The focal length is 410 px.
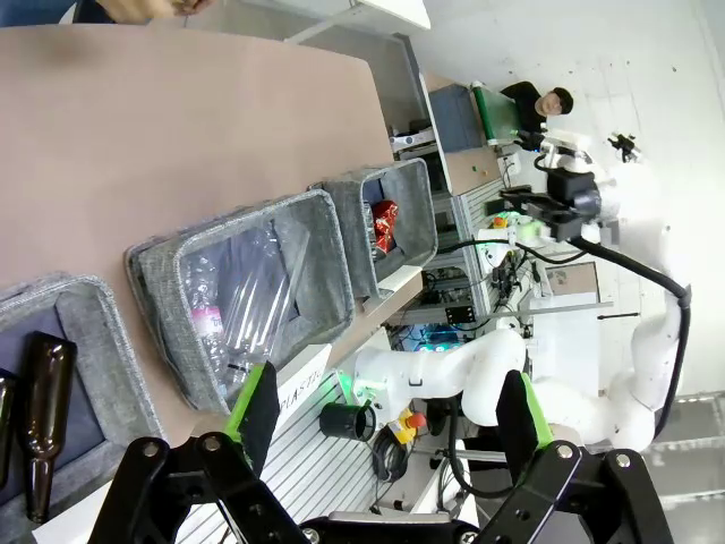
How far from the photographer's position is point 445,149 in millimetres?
1801

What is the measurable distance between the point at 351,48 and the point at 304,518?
290.3 centimetres

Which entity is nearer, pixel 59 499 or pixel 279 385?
pixel 59 499

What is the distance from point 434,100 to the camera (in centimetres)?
174.3

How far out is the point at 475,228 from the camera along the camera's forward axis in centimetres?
195.0

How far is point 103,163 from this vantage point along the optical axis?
41.0 cm

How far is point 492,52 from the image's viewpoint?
291.7 centimetres

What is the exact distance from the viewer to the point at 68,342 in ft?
1.071

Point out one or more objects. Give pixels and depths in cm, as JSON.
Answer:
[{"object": "red can", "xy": [385, 224], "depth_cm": 82.2}]

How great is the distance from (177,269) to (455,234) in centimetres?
176.9

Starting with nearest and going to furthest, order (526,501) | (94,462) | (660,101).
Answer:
(526,501) < (94,462) < (660,101)

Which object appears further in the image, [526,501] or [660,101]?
[660,101]

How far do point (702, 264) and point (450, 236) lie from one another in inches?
93.67

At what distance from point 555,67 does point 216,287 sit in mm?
3220

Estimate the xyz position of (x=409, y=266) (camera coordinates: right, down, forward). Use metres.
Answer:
(0.099, -0.023, 0.861)

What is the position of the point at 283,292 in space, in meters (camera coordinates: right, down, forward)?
(-0.124, 0.023, 0.637)

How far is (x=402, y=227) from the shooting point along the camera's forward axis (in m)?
0.933

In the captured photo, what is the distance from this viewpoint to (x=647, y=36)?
2179 millimetres
